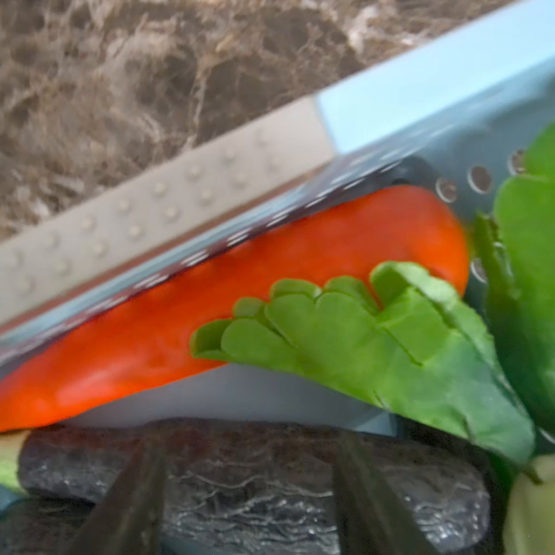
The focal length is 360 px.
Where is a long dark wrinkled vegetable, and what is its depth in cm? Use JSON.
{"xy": [251, 463], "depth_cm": 11.1}
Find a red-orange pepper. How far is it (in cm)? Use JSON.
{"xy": [210, 293], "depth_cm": 11.2}
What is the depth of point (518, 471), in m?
0.10
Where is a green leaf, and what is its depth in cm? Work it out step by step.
Pixel: (379, 344)
Opposite edges: (360, 400), (406, 261)
Apparent size = sqrt((406 - 360)^2 + (400 - 261)^2) = 146 px
Real size ≈ 3.7 cm
Distance = focal length * real size / apparent size = 360 * 3.7 / 146 = 9.1 cm
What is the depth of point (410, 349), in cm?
9.2
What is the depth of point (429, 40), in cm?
15.2
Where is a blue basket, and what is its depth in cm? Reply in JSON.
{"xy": [464, 75], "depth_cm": 6.4}
